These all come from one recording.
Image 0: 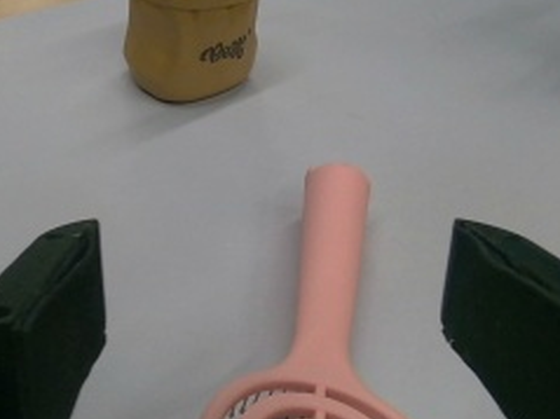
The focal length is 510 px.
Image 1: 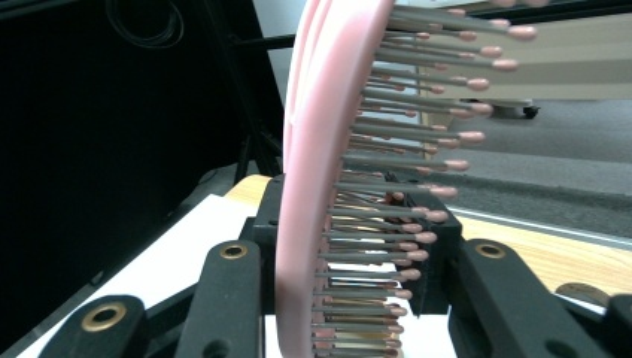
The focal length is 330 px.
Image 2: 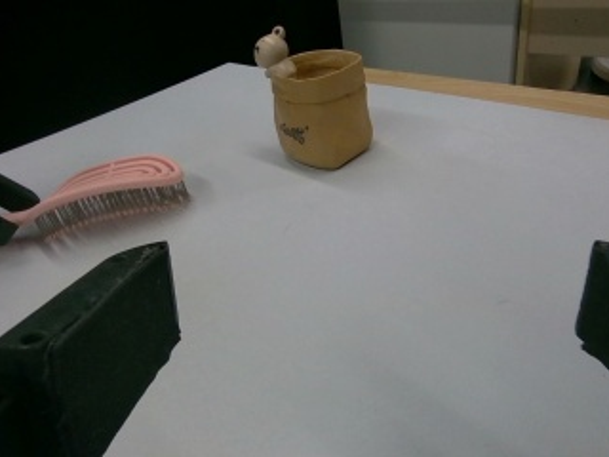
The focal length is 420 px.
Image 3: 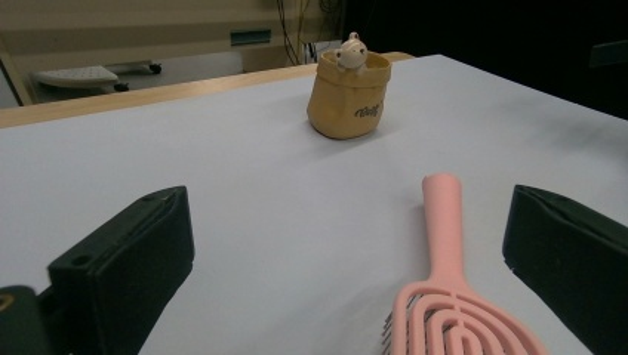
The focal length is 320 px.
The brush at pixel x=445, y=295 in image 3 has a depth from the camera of 18.0 cm.
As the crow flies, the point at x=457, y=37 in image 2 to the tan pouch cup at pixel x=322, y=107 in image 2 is 132.4 cm.
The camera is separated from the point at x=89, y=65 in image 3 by 119.9 cm.
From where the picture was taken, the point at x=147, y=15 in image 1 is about 123.8 cm away.
